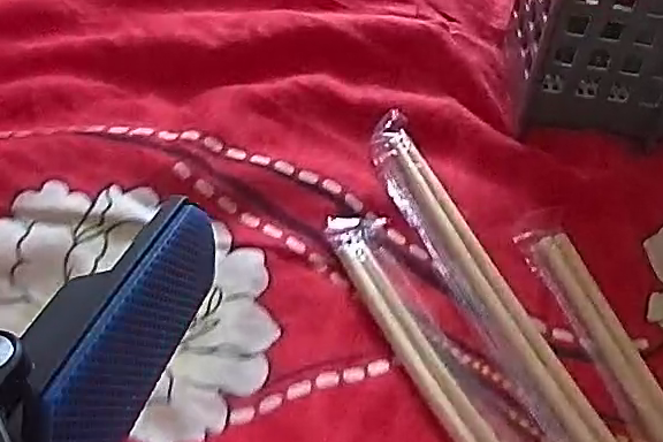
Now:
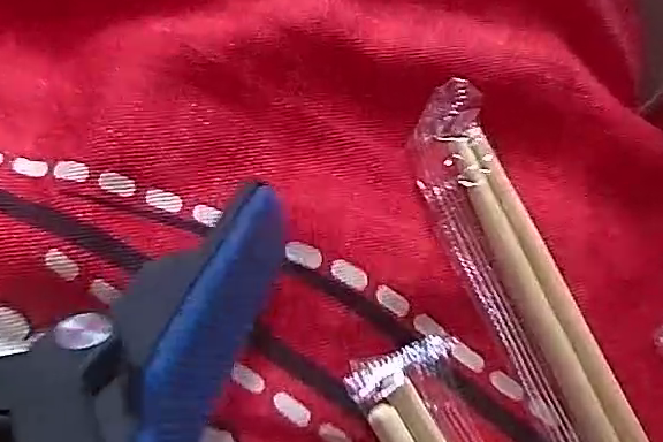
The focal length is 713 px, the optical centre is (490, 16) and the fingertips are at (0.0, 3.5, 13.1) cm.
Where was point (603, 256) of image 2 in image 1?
[483, 198]
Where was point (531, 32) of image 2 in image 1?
[439, 93]
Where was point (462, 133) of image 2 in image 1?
[396, 135]
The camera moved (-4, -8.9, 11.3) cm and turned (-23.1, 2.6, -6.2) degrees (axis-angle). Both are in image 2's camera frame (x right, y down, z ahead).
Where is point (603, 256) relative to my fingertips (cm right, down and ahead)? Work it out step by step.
Same point in image 1: (483, 198)
Lens distortion: small
With the camera's turn undone = (483, 198) rotated by (23.1, -2.6, 6.2) degrees = (447, -97)
Shift in y = -97 - 256 = -353 px
Pixels from centre = -97 - 16 = -113 px
Depth = (focal length * move down - pixels from centre * move ahead) / shift = (713 * (-8.9) - (-113) * 11.3) / (-353) = (-6345.7 - (-1276.9)) / (-353) = -5068.8 / (-353) = 14.4 cm
Right of the camera ~ 2.4 cm
Down from the camera ~ 5.1 cm
From the fingertips = (right, down, depth) - fingertips = (2.4, 5.1, 14.4) - (0.0, 3.5, 13.1) = (2.4, 1.6, 1.3) cm
Between the fingers? no
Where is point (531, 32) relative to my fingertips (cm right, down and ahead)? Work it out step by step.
Same point in image 1: (439, 93)
Lens distortion: small
With the camera's turn undone = (439, 93) rotated by (23.1, -2.6, 6.2) degrees = (411, -209)
Shift in y = -209 - 32 = -241 px
Pixels from centre = -209 - 16 = -225 px
Depth = (focal length * move down - pixels from centre * move ahead) / shift = (713 * (-8.9) - (-225) * 11.3) / (-241) = (-6345.7 - (-2542.5)) / (-241) = -3803.2 / (-241) = 15.8 cm
Right of the camera = (x - centre x) * depth / focal length = (531 - 490) * 15.8 / 713 = 0.9 cm
Down from the camera = (y - centre y) * depth / focal length = (32 - 16) * 15.8 / 713 = 0.4 cm
From the fingertips = (right, down, depth) - fingertips = (0.9, 0.4, 15.8) - (0.0, 3.5, 13.1) = (0.9, -3.1, 2.7) cm
Between the fingers? no
